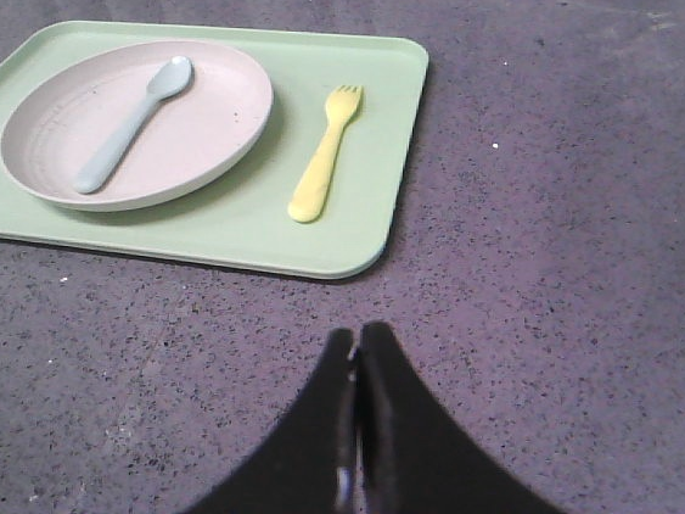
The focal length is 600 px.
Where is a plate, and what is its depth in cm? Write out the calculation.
Pixel: (198, 133)
Edges: (5, 170), (269, 82)
Size in pixels = sqrt((269 - 5)^2 + (170 - 82)^2) = 278 px
Physical size ≈ 19.3 cm
Depth = focal length * physical size / size in pixels = 600 * 19.3 / 278 = 41.7 cm
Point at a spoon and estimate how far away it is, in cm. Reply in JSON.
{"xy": [174, 74], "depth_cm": 50.3}
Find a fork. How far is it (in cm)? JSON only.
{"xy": [307, 202], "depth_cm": 39.8}
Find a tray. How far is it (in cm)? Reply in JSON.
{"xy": [231, 222], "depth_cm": 39.7}
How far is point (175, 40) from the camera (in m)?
0.519
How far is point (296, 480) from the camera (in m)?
0.067
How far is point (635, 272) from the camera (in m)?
0.351
